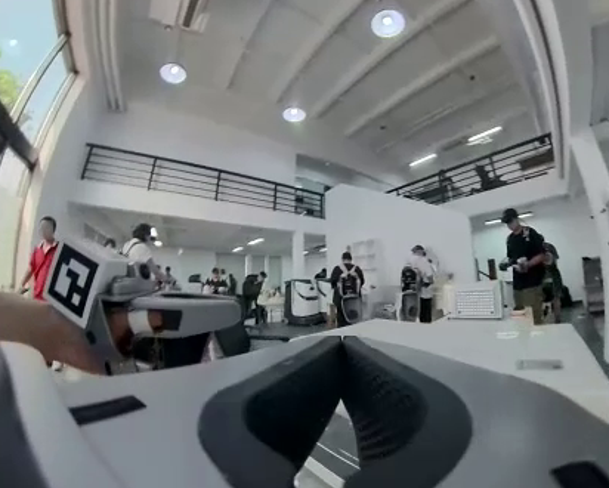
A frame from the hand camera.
Q: please estimate depth for the railed mezzanine at pixel 191,178
Tell me briefly.
A: Somewhere near 4.69m.
Q: Say the depth of the surface at 195,108. Tell me briefly.
A: Maybe 4.75m.
Q: Where along the depth axis is the surface at 260,105, counting from the camera? Tell me briefly.
A: The surface at 260,105 sits about 5.56m away.
Q: what depth is the surface at 303,243 at
Tell me briefly.
A: Depth: 5.87m.
Q: Please determine whether the surface at 327,30 is closer to the camera than the surface at 170,190. Reply YES or NO.
A: YES
